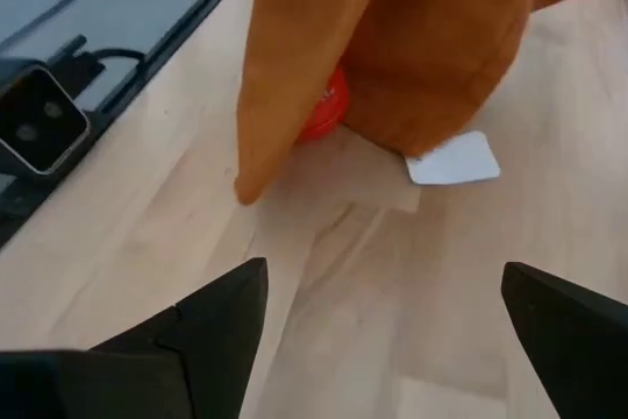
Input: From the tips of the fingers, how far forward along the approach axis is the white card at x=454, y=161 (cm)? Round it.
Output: roughly 11 centimeters
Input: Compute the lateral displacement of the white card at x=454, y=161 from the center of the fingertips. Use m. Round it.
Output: right: 0.05 meters
